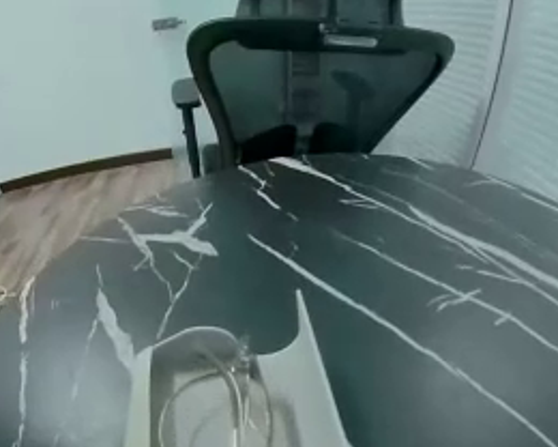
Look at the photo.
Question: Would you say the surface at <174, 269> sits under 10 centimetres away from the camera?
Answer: No.

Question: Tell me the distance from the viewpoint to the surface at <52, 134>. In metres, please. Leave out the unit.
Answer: 2.060

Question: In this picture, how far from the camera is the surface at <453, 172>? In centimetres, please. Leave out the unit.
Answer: 46.4

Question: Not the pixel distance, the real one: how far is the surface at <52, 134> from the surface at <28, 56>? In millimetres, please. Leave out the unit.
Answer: 563

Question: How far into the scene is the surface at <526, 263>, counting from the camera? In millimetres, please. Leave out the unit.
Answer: 285

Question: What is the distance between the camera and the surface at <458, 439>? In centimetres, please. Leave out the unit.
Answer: 13.9

